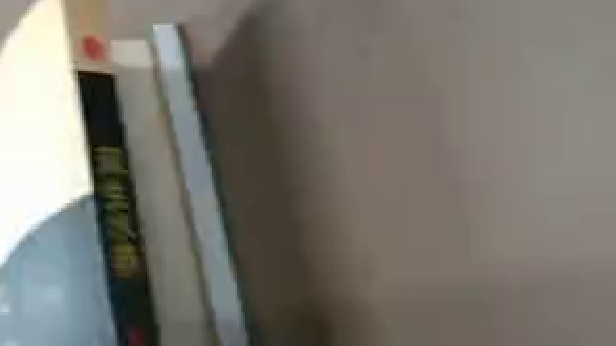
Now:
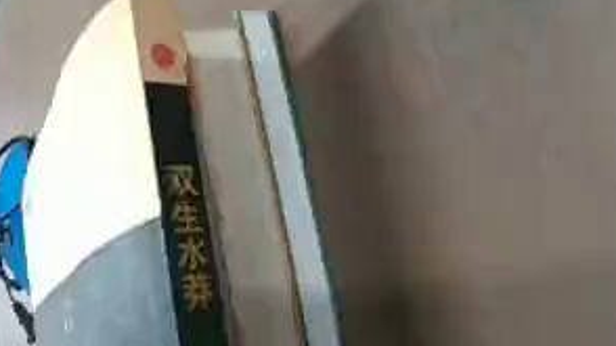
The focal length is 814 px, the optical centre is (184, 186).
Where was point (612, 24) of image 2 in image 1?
[427, 23]
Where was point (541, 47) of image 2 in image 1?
[379, 45]
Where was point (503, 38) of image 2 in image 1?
[352, 39]
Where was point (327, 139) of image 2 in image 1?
[226, 137]
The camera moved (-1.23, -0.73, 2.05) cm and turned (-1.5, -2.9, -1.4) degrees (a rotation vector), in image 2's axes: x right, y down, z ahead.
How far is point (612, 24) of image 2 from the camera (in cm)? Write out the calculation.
In image 1: (427, 23)
Lens distortion: small
Corrected for the turn = (427, 23) rotated by (1.5, 2.9, 1.4) degrees = (478, 4)
Disparity in x = 478 − 612 = -134 px
Pixels from centre = 478 − 184 = 294 px
Depth = (focal length × move right − pixels from centre × move ahead) / disparity = (814 × (-1.23) − 294 × 2.05) / (-134) = (-1001.22 − 602.7) / (-134) = -1603.92 / (-134) = 12.0 cm
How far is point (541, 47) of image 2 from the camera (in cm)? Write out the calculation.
In image 1: (379, 45)
Lens distortion: small
Corrected for the turn = (379, 45) rotated by (1.5, 2.9, 1.4) degrees = (428, 26)
Disparity in x = 428 − 541 = -113 px
Pixels from centre = 428 − 184 = 244 px
Depth = (focal length × move right − pixels from centre × move ahead) / disparity = (814 × (-1.23) − 244 × 2.05) / (-113) = (-1001.22 − 500.2) / (-113) = -1501.42 / (-113) = 13.3 cm
